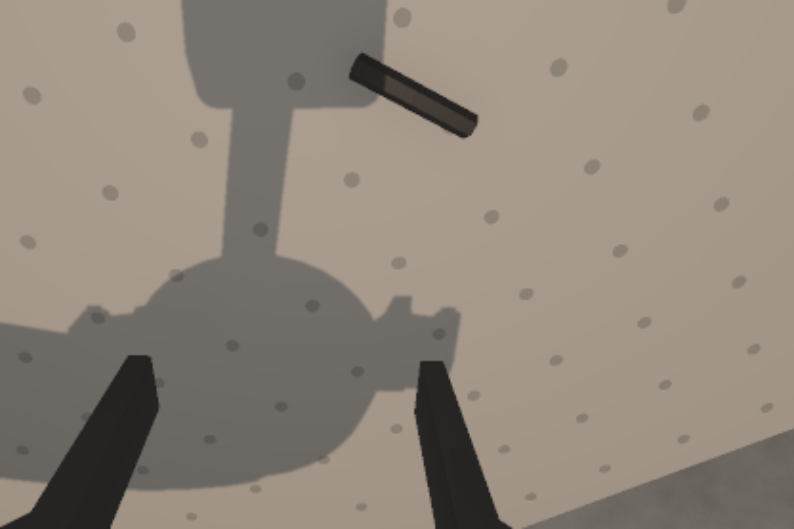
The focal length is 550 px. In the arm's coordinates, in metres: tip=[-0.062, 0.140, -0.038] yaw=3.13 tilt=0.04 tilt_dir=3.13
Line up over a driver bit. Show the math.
Driver bit: at (413, 96)
Spot straight below the gripper: (291, 303)
Error right in the image ≈ 0.031 m
Error up in the image ≈ 0.063 m
Image right, in the arm's axes = (cos(yaw), sin(yaw)) = (cos(3.13), sin(3.13)) = (-1.000, 0.012)
Image up, in the arm's axes = (-sin(yaw), cos(yaw)) = (-0.012, -1.000)
Move = error right × image right + error up × image up = 0.031 × (-1.000, 0.012) + 0.063 × (-0.012, -1.000) = (-0.032, -0.063) m
Target = tip + move = (-0.062, 0.140) + (-0.032, -0.063) = (-0.094, 0.077) m
Distance to move = √((-0.032)² + (-0.063)²) = 0.071 m
Lined up to begin with (within 0.02 m)? 0.071 ≥ 0.02, so no
